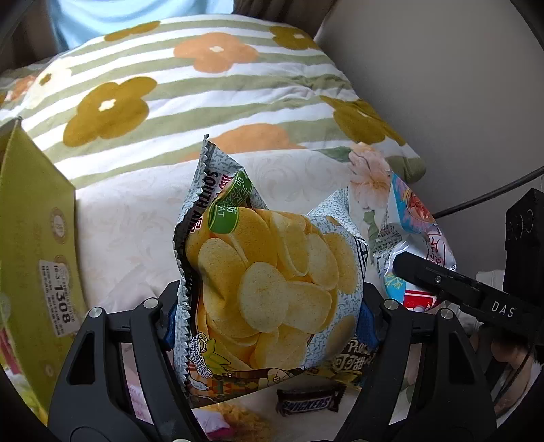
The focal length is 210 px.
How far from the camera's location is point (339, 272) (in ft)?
0.249

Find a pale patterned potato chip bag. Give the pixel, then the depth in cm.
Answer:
(269, 272), 6.6 cm

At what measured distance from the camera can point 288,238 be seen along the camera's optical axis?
0.233 feet

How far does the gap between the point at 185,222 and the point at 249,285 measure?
34 millimetres

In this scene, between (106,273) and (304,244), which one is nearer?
(304,244)

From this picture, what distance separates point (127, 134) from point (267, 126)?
32.9 cm

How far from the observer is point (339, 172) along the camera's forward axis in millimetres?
260

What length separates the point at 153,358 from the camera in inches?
1.69

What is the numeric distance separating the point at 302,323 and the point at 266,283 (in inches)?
0.84

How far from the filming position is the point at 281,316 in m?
0.065

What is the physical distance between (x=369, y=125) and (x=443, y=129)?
0.304 meters

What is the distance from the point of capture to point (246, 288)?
6.3 centimetres

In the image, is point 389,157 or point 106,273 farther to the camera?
point 389,157

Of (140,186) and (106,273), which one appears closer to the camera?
(106,273)

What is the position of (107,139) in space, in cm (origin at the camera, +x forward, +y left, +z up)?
(36.1, 38.4, 16.0)

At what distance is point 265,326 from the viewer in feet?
0.207

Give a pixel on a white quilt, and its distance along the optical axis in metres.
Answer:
(190,102), 0.462 metres

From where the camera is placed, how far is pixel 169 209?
189 mm

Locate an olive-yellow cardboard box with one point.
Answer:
(34, 245)

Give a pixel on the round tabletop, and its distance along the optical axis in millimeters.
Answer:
(136,218), 176 millimeters

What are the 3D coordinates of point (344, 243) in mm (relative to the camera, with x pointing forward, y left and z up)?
(83, -30, -15)
